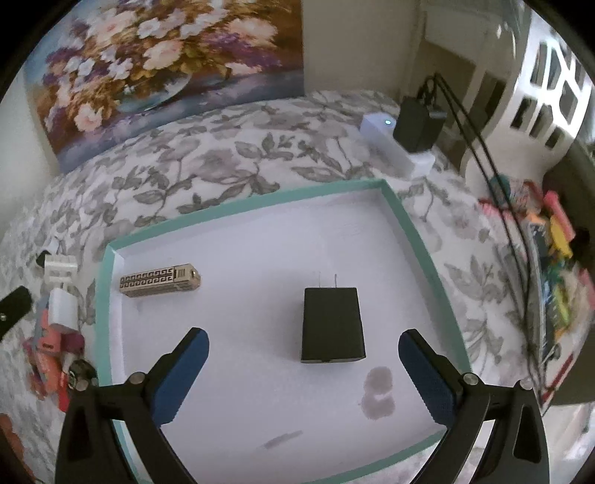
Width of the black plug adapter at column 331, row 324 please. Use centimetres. 3.9 cm
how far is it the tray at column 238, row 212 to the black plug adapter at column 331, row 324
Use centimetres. 12.7 cm
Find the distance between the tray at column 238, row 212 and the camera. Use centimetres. 19.8 cm
